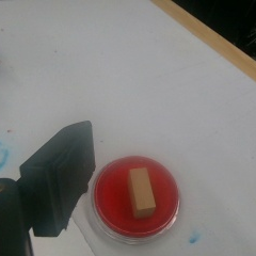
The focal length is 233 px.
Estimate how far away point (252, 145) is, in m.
0.296
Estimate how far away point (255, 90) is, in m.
0.380
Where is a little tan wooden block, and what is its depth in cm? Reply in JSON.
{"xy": [141, 192], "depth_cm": 18.4}
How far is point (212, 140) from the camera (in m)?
0.287
